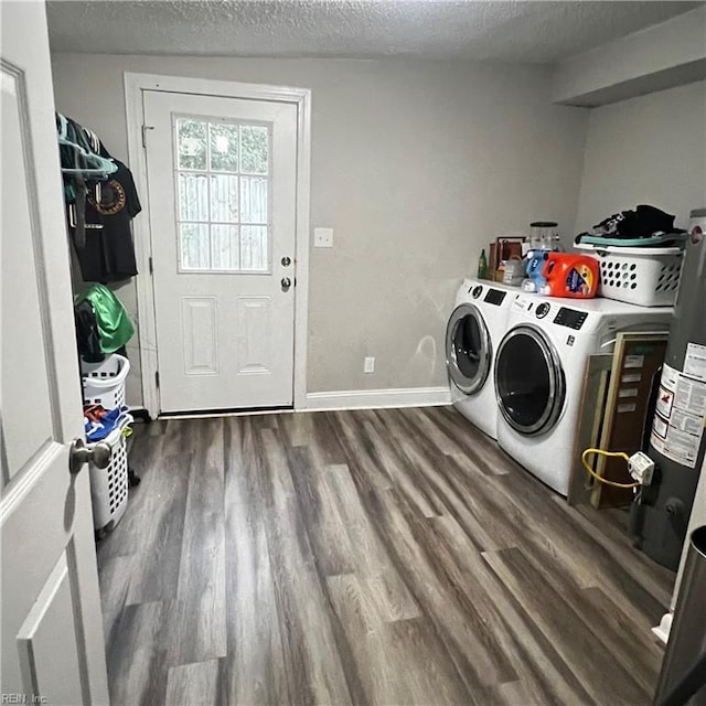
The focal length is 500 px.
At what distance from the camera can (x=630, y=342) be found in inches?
89.2

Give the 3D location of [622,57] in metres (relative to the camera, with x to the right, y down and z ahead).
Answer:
(1.44, -1.58, 2.69)

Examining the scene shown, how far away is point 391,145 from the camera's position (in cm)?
319

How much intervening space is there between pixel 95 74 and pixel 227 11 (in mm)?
971

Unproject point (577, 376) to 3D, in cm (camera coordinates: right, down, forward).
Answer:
(102, 11, 229)

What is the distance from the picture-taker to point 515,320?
276 centimetres

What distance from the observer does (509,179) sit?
11.2 feet

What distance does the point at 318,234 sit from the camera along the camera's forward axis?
10.5 feet

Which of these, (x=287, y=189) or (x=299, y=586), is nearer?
(x=299, y=586)

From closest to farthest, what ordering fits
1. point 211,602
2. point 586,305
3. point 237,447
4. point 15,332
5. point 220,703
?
point 15,332 → point 220,703 → point 211,602 → point 586,305 → point 237,447

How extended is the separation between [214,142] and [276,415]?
68.4 inches

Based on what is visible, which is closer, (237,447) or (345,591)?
(345,591)

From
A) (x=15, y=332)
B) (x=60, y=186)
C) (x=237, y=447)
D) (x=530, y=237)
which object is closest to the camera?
(x=15, y=332)

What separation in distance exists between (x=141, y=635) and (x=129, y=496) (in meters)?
0.89

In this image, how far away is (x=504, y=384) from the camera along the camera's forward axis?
2.88m

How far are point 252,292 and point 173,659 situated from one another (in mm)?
2145

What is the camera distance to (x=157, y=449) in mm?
2855

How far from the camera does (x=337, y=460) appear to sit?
9.18 feet

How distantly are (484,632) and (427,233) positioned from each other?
8.01 ft

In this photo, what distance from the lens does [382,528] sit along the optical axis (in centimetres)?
220

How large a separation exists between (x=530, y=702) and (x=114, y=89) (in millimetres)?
3334

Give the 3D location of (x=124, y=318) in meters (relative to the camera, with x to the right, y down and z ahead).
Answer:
(-1.12, -0.17, 2.47)

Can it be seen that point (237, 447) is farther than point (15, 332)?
Yes
